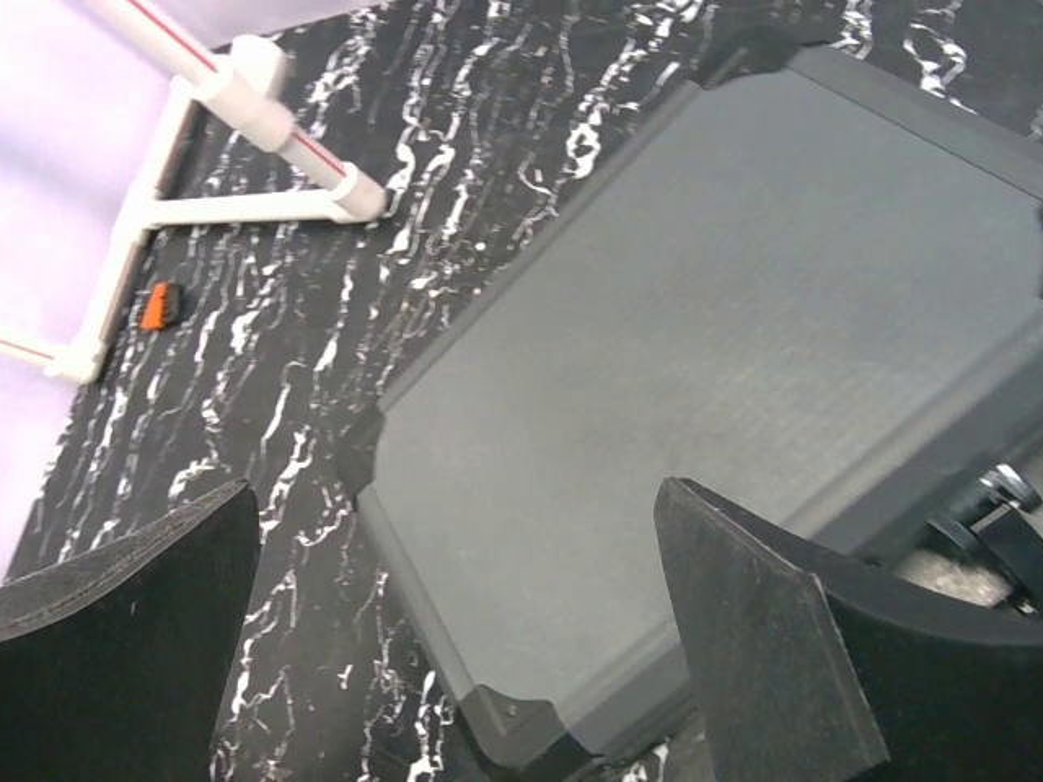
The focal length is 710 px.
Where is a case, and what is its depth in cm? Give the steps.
Position in the image: (830, 294)
Edge pixels: (414, 624), (1011, 134)
Apparent span = sqrt((1011 - 414)**2 + (624 - 134)**2) = 772 px
True span ~ 31.0 cm
Depth = focal length * true span / apparent span = 710 * 31.0 / 772 = 28.5 cm
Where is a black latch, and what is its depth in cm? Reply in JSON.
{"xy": [983, 525], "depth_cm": 27.1}
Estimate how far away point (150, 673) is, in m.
0.096
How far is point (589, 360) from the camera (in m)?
0.321
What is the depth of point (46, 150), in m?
0.761
